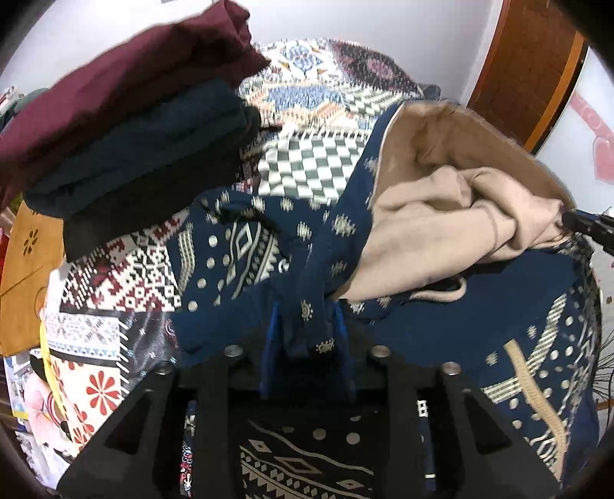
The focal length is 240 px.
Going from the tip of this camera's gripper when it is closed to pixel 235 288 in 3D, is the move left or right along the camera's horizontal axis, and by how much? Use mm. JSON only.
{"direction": "left", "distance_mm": 53}

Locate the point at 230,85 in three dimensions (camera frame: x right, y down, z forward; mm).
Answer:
(-71, -148, 169)

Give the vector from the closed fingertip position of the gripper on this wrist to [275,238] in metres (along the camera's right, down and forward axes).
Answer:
(-0.025, -0.042, 0.051)

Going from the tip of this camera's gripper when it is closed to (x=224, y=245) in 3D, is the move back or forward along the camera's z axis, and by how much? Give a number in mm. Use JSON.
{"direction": "forward", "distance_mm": 54}

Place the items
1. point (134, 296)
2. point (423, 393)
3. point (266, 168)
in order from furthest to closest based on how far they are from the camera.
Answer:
point (266, 168), point (134, 296), point (423, 393)

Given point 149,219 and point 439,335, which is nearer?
point 439,335

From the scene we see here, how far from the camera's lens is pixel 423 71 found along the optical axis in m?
1.272

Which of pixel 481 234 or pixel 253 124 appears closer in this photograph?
pixel 481 234

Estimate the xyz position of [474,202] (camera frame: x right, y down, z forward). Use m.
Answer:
(0.150, -0.041, 0.169)

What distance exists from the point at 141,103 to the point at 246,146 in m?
0.178

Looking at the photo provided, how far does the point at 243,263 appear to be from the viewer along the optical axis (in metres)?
0.170

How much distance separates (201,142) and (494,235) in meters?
0.257

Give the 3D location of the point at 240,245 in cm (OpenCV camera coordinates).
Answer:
(-5.1, -0.2, 17.6)

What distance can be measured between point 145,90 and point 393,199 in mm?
225

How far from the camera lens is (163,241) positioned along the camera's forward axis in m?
0.207

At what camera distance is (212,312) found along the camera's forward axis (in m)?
0.147

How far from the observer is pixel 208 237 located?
190mm

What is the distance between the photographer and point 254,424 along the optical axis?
112 mm

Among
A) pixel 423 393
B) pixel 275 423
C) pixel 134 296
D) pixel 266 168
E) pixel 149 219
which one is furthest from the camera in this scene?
pixel 266 168

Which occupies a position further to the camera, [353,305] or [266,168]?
[266,168]

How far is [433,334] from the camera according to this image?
14.3 cm

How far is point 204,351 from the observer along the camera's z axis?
13.6cm

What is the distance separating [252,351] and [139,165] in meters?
0.180

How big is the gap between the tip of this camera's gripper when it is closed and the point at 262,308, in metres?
0.038

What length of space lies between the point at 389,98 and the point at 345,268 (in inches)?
19.25

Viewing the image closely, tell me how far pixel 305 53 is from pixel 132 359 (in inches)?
26.51

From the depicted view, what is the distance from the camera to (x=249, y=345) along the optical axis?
0.273ft
